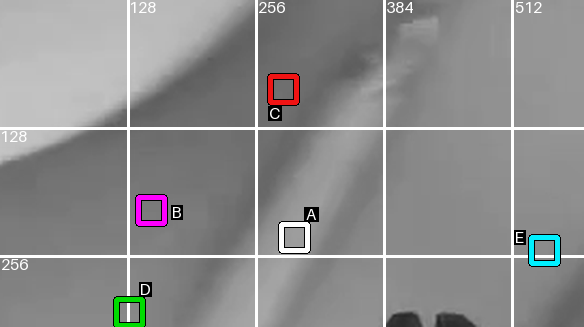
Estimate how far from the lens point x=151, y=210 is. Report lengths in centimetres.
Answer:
18.8 centimetres
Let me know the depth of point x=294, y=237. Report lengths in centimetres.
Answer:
17.9 centimetres
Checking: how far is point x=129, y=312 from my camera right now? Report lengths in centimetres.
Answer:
19.1 centimetres
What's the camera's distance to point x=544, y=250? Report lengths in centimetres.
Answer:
17.1 centimetres
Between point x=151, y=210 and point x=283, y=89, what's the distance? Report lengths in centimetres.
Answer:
4.7 centimetres
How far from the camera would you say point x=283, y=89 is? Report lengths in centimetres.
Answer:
18.0 centimetres
